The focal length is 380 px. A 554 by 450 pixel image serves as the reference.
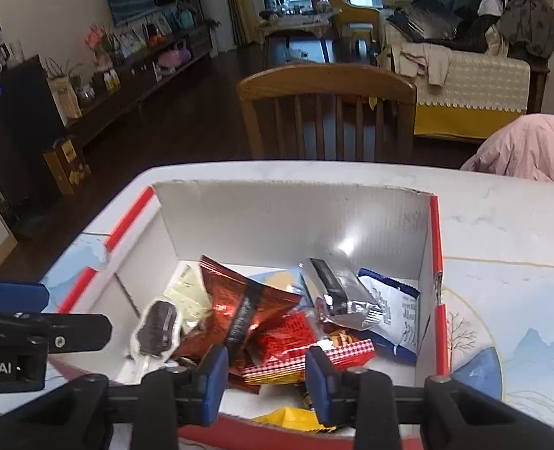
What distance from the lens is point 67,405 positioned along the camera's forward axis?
0.07m

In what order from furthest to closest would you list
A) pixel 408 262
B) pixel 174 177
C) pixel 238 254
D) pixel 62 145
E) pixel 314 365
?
1. pixel 62 145
2. pixel 174 177
3. pixel 238 254
4. pixel 408 262
5. pixel 314 365

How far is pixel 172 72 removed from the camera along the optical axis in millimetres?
3421

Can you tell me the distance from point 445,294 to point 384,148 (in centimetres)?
188.0

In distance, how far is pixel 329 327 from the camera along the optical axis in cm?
28.6

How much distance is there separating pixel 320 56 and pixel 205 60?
4.827 feet

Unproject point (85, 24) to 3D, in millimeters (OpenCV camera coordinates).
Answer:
(-1546, -1699, 2565)

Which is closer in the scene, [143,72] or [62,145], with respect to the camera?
[62,145]

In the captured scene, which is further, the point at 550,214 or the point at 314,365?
the point at 550,214

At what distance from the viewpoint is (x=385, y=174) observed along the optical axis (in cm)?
52.8

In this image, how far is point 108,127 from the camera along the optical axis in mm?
2871

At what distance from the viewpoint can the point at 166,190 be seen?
1.248 feet

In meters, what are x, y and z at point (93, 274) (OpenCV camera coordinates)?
(-0.153, 0.039, 0.292)

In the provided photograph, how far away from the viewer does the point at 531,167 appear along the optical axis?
0.62 metres

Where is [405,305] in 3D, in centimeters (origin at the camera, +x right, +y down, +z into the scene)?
(11.6, 7.1, 32.5)

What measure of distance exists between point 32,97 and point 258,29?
6.757ft

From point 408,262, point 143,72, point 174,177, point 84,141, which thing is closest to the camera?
point 408,262

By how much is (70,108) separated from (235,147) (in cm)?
118.7

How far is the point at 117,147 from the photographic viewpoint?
2576 mm

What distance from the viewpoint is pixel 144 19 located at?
3294mm

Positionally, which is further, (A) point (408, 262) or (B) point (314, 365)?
(A) point (408, 262)

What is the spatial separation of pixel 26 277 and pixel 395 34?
2.55 m

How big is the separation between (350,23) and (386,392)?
15.623 ft
